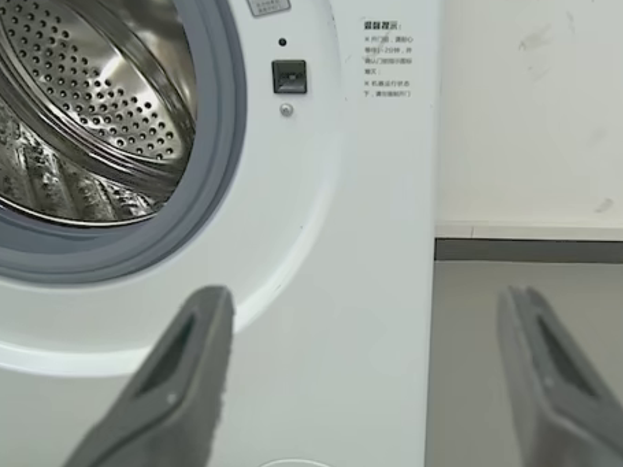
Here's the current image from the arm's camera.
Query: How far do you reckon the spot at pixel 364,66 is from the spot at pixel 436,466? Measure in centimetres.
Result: 52 centimeters.
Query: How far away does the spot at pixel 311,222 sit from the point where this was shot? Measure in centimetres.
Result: 49 centimeters.
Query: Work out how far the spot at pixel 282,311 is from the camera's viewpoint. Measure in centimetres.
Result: 52 centimeters.
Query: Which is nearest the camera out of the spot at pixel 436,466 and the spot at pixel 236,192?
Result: The spot at pixel 236,192.
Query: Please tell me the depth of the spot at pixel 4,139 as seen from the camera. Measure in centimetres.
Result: 82 centimeters.
